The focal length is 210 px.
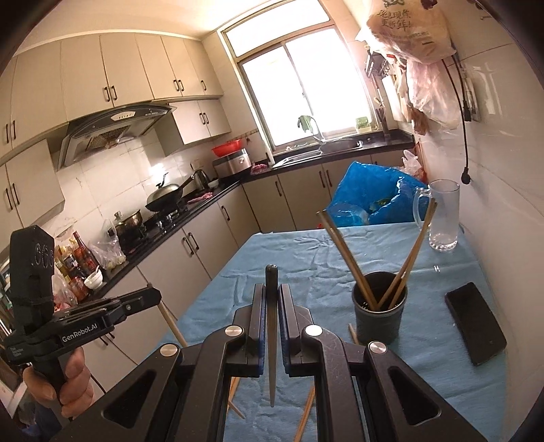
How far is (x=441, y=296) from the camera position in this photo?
273 millimetres

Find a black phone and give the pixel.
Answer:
(476, 328)

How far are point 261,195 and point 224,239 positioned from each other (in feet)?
1.65

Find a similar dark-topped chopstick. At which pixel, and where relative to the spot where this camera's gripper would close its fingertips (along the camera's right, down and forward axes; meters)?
[272, 357], offset (0.002, 0.038, -0.017)

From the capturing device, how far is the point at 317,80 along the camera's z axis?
1.55m

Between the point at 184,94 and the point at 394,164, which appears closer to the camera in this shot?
the point at 394,164

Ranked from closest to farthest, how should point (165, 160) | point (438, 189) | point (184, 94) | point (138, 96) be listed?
1. point (438, 189)
2. point (138, 96)
3. point (184, 94)
4. point (165, 160)

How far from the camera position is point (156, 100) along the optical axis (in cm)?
117.6

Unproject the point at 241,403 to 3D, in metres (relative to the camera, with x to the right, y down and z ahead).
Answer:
(-0.042, 0.266, 0.249)

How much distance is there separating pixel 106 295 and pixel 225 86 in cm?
219.6

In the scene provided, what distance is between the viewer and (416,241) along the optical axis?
22.1 centimetres

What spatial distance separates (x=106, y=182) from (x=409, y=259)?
1.75m

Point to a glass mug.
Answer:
(442, 218)

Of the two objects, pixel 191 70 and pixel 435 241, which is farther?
pixel 191 70

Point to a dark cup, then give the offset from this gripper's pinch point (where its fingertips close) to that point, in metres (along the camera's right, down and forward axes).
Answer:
(379, 316), offset (0.140, 0.066, 0.093)

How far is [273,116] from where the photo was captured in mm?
1955

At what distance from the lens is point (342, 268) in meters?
0.46

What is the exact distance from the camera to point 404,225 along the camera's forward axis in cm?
49.8

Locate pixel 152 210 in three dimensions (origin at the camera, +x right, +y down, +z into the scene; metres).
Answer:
(-0.845, -0.182, 1.360)

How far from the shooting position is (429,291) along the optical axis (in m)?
0.30

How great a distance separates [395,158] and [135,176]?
6.481ft
